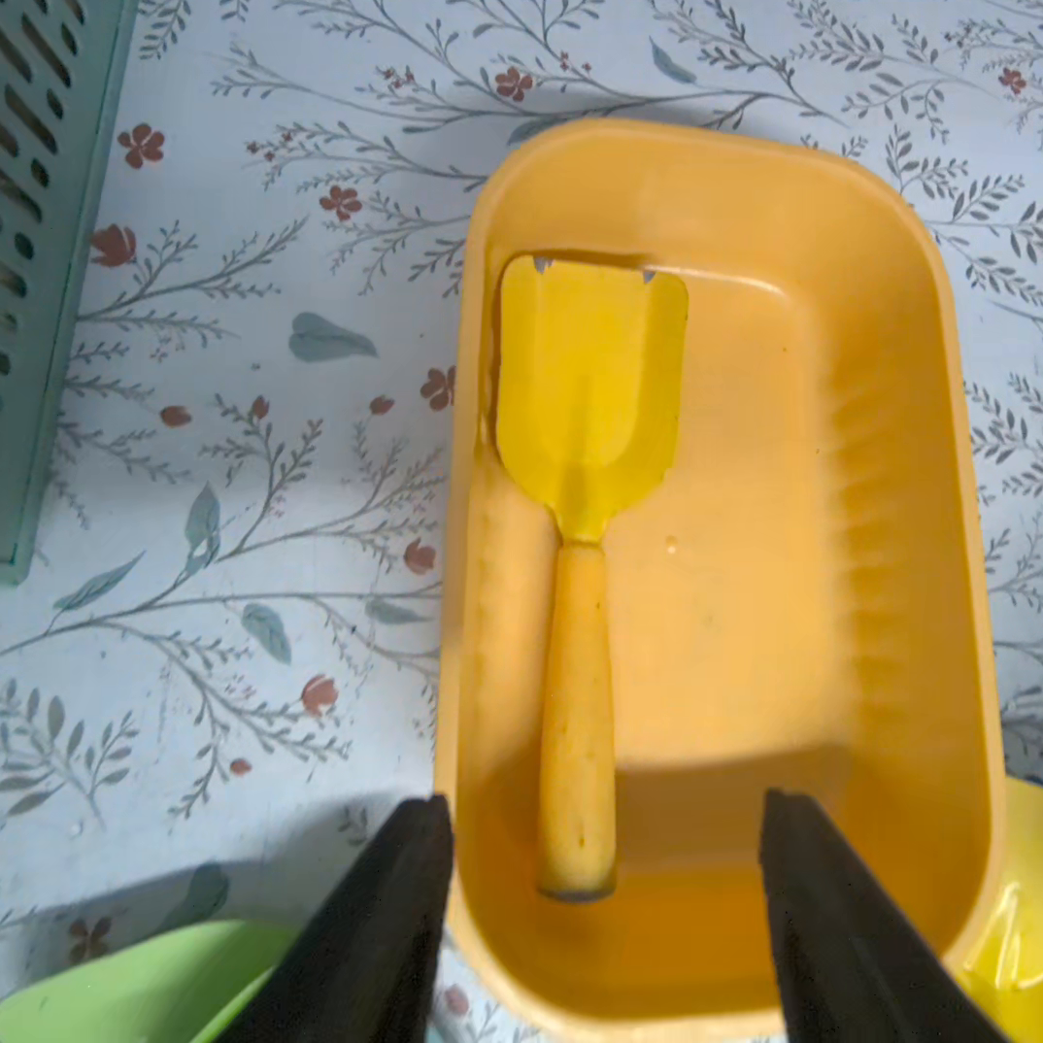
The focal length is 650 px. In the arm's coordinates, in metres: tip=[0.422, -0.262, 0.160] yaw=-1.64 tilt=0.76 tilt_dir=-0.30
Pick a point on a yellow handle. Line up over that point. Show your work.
Yellow handle: at (575, 709)
Going straight down, the gripper lands at: (510, 725)
Offset right in the picture ≈ 0.018 m
Offset up in the picture ≈ 0.006 m
Picture right, in the arm's axes = (cos(yaw), sin(yaw)) = (cos(-1.64), sin(-1.64)) = (-0.069, -0.998)
Picture up, in the arm's axes = (-sin(yaw), cos(yaw)) = (0.998, -0.069)
Move = offset right × picture right + offset up × picture up = 0.018 × (-0.069, -0.998) + 0.006 × (0.998, -0.069) = (0.005, -0.018) m
New position = tip + move = (0.422, -0.262) + (0.005, -0.018) = (0.427, -0.280) m
Distance to move = √(0.005² + (-0.018)²) = 0.019 m
Lined up before moving (within 0.02 m)? 0.019 < 0.02, so yes
